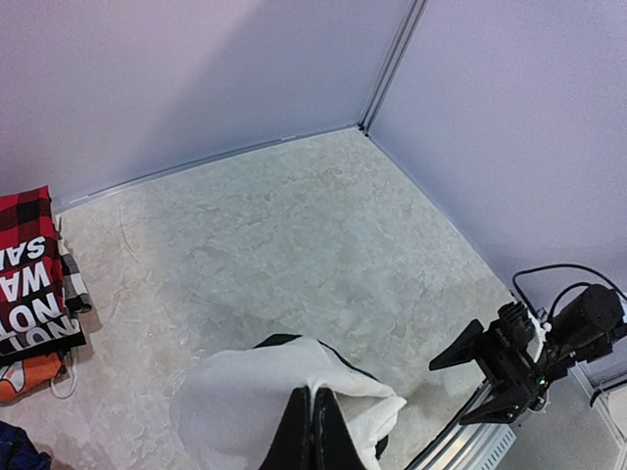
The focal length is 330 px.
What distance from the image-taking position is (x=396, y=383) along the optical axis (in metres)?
0.509

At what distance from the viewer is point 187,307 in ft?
1.642

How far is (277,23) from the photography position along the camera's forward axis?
553 millimetres

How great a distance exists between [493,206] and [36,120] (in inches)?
38.44

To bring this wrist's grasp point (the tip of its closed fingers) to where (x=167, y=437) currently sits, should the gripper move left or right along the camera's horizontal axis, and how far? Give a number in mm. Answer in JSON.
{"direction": "left", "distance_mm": 201}

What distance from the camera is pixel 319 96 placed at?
2.579 feet

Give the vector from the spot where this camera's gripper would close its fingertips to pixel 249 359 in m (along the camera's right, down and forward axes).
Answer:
(-0.026, 0.002, 0.038)

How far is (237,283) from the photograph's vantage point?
1.807 ft

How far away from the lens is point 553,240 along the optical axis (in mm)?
635

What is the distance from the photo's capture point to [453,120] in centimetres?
75.7

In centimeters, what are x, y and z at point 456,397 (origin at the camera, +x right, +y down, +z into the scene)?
(26.2, 30.2, 51.4)

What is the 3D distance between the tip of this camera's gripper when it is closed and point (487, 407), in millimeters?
295

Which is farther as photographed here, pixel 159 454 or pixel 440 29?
pixel 440 29

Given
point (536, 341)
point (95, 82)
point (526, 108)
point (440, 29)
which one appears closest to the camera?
point (536, 341)

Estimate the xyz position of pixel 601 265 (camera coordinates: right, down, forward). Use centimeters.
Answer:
(64.5, 8.0, 54.5)

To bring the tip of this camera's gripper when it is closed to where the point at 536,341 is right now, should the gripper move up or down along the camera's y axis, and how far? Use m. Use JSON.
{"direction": "down", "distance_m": 0.072}

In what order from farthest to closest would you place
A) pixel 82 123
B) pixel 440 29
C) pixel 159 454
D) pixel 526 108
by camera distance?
pixel 440 29 → pixel 526 108 → pixel 82 123 → pixel 159 454

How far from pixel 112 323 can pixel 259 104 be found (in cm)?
53.1

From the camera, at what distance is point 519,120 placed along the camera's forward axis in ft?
2.020

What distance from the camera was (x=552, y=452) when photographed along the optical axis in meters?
0.463

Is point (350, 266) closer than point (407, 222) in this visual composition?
Yes

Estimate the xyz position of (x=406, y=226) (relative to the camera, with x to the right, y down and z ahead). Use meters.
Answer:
(0.216, -0.008, 0.739)

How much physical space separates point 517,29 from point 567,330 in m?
0.614

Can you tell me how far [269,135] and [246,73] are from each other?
20.1cm

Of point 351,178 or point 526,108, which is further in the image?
point 351,178

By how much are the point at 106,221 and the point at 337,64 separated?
2.025 feet

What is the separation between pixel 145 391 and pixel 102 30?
539 millimetres
